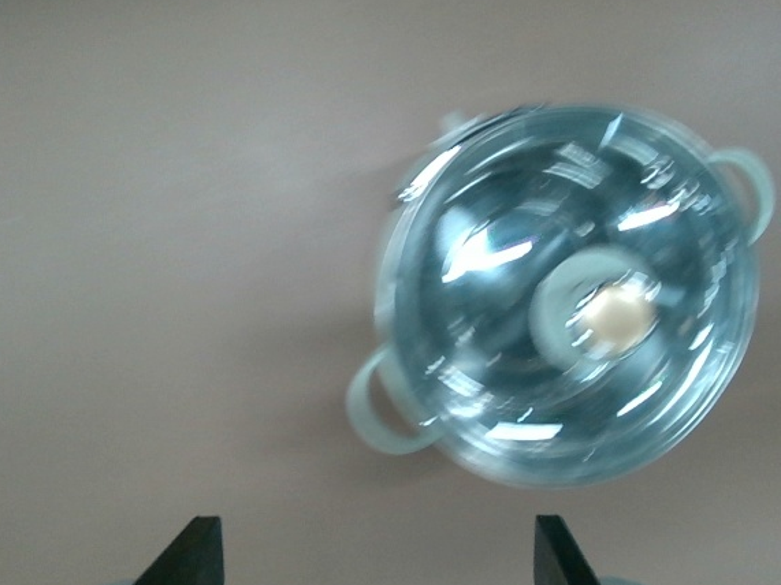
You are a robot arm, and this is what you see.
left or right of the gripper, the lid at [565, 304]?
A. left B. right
B
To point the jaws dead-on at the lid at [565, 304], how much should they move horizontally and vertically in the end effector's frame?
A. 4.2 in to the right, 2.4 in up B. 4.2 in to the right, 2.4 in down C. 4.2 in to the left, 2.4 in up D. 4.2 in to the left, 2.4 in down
A
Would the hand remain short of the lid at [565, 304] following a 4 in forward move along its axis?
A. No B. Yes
B
